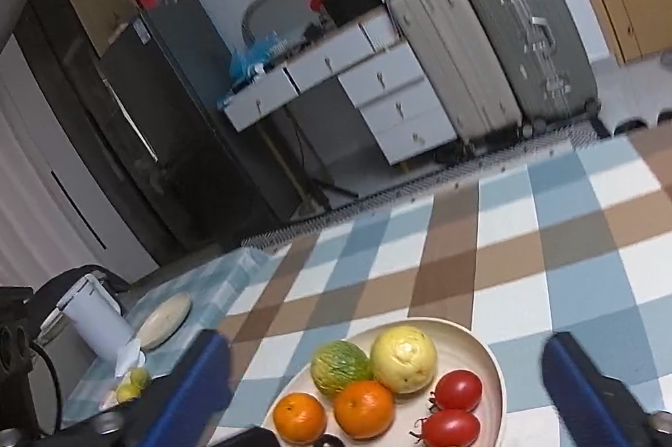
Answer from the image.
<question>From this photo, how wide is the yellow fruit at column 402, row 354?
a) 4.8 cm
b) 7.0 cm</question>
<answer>a) 4.8 cm</answer>
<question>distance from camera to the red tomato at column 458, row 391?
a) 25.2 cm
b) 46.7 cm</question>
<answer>a) 25.2 cm</answer>
